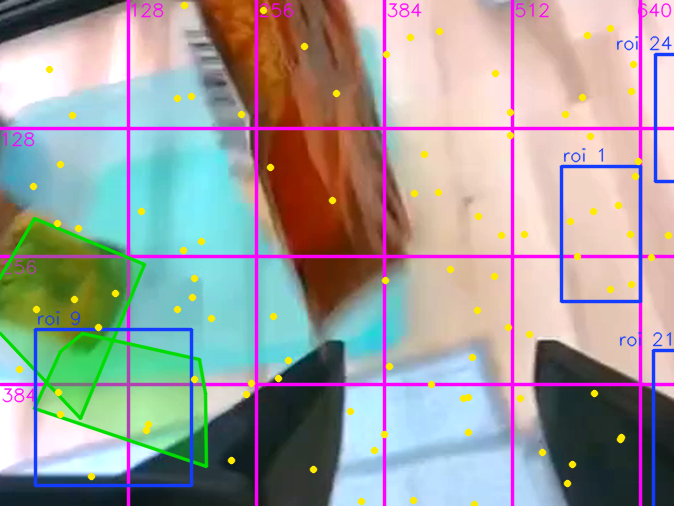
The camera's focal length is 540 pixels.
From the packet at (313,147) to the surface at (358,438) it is 23.5 cm.
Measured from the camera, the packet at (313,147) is 8.8 cm away.
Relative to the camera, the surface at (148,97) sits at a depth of 44.6 cm.
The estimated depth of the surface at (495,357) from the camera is 28.4 cm.
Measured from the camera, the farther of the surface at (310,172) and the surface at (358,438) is the surface at (358,438).
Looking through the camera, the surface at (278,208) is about 8.9 cm away.
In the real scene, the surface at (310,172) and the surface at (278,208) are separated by 0.8 cm, point to point.
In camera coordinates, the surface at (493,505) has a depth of 25.5 cm.
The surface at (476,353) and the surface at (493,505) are 7.6 cm apart.
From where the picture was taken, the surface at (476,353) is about 28.7 cm away.
